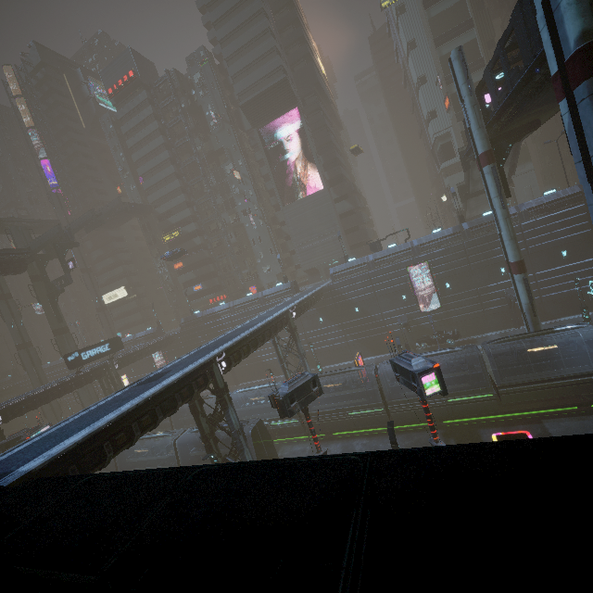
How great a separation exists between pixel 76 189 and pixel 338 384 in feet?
264

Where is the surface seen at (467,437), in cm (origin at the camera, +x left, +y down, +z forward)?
(-1312, 1084, 2275)

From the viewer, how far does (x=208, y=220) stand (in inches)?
2458

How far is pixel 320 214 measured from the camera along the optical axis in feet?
173

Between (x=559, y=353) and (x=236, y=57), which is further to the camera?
(x=236, y=57)

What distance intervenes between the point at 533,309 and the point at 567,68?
1828 cm

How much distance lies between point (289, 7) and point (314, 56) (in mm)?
8252

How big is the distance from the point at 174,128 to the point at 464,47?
53561 millimetres

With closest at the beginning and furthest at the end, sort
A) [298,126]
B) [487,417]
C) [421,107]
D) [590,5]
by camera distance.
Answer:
[590,5]
[487,417]
[421,107]
[298,126]

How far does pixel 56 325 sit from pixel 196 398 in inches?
1610

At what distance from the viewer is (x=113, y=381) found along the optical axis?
4306 cm

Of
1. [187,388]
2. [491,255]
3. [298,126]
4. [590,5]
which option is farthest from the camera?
[298,126]

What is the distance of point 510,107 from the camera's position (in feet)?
63.7

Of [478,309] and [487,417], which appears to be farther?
[478,309]

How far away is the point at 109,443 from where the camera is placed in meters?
12.0

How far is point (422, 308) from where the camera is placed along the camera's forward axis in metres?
39.5

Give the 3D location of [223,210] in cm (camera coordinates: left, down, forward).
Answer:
(1491, -1757, 6078)

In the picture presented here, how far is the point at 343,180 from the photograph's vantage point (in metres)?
53.6

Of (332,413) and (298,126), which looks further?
(298,126)

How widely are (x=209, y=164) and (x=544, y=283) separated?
60779mm

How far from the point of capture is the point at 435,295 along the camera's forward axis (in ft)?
127

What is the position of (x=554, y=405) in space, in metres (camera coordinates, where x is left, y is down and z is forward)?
(-19.09, 8.06, 21.94)

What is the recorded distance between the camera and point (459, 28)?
45719mm
